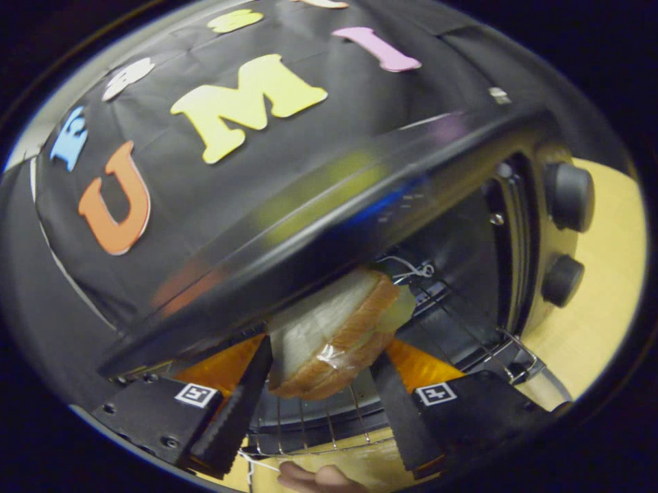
* **pixel column 272, row 100 depth from viewpoint:** 42 centimeters
* **pixel column 133, row 298 depth:** 46 centimeters
* **depth of pixel column 247, row 178:** 45 centimeters
* **pixel column 306, row 138 to pixel column 133, row 298 dist:** 69 centimeters
* **lens-to-pixel column 223, row 156 distance:** 44 centimeters
